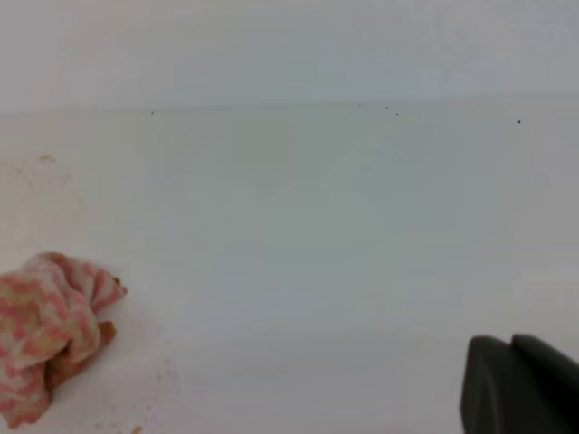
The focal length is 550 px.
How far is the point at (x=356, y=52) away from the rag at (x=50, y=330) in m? 0.430 m
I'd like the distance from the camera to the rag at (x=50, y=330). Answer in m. 0.292 m
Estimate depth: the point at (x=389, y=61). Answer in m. 0.595 m
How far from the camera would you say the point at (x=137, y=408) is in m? 0.298 m
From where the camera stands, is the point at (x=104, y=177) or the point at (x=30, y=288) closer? the point at (x=30, y=288)
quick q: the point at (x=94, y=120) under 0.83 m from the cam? yes
